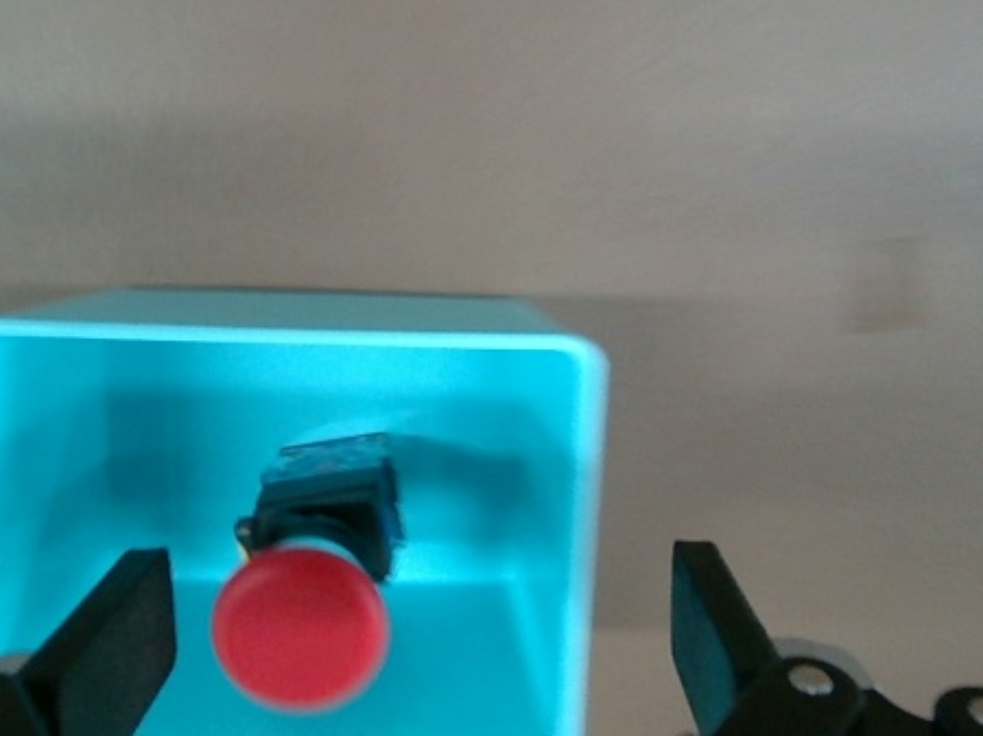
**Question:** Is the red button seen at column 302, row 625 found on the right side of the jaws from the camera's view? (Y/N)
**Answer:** N

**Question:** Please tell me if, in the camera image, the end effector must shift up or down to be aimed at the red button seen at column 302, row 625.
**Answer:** down

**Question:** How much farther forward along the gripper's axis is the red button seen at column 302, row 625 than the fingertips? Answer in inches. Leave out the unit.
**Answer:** 0.6

